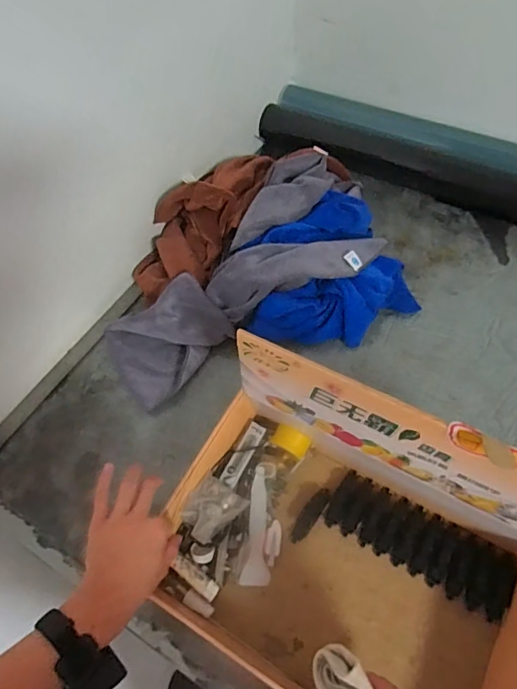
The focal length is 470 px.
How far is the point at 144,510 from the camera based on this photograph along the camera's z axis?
52.3 cm

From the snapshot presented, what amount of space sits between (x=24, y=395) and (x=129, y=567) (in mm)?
449

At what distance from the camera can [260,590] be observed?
1.991 feet

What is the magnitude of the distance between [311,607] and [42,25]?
0.846 metres

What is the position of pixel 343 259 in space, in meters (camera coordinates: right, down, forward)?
(0.141, -0.141, 0.786)

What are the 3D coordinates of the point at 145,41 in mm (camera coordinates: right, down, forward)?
(-189, -507, 792)

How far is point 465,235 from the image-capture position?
96.2cm

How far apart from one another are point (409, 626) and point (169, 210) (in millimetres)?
749

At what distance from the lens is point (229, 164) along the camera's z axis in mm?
959

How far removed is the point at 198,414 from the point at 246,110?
0.719 meters

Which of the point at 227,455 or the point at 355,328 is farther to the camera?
the point at 355,328

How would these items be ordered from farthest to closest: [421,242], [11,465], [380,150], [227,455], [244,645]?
1. [380,150]
2. [421,242]
3. [11,465]
4. [227,455]
5. [244,645]

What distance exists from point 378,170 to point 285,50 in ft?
1.129

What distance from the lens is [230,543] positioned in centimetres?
62.9

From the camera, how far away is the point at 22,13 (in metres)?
0.612

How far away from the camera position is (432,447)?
0.494 m

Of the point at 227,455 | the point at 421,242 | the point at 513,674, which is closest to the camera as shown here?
the point at 513,674

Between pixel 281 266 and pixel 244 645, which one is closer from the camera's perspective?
pixel 244 645

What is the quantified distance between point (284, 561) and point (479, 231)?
75.1 centimetres

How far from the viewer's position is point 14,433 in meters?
0.765

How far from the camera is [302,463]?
2.275 ft

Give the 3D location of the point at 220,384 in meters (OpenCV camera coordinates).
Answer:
(-0.065, 0.068, 0.801)
